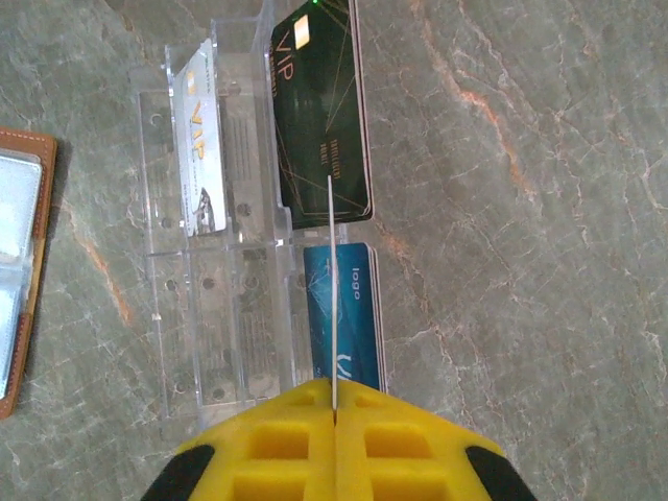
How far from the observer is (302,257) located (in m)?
0.176

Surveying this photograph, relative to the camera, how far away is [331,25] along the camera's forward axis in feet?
0.491

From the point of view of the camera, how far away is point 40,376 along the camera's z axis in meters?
0.232

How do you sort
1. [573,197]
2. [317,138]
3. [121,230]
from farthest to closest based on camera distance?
1. [573,197]
2. [121,230]
3. [317,138]

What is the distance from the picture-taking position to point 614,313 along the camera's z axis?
0.291 metres

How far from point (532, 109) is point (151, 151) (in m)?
0.253

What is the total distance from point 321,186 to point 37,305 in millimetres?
190

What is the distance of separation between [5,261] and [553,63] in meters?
0.368

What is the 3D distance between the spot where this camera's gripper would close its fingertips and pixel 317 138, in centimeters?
10.1

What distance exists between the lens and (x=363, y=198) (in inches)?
5.70

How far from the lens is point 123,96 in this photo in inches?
9.44

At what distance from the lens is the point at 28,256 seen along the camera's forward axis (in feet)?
0.742

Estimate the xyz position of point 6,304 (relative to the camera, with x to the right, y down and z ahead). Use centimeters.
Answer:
(-18.3, 3.2, 22.3)

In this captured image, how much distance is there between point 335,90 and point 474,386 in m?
0.217

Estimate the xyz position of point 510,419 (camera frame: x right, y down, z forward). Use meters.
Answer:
(0.118, 0.118, 0.278)

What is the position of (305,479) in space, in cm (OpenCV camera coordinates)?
(-0.5, 3.2, 5.6)

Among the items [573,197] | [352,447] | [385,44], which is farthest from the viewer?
[573,197]

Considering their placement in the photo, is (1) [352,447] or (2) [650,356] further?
(2) [650,356]

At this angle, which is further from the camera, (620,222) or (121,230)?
(620,222)

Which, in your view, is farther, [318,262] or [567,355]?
[567,355]

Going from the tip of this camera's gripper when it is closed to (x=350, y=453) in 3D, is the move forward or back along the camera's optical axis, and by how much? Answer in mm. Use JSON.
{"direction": "back", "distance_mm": 32}

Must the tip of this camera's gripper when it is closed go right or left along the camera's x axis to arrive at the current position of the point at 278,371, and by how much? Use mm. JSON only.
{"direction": "left", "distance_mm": 37}

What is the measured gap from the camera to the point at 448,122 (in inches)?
10.70

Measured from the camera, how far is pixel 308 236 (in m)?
0.170

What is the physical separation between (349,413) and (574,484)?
0.990ft

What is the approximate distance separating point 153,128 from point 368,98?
0.439 feet

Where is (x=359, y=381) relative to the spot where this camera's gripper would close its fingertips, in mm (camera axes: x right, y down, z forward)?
(8, 15, 58)
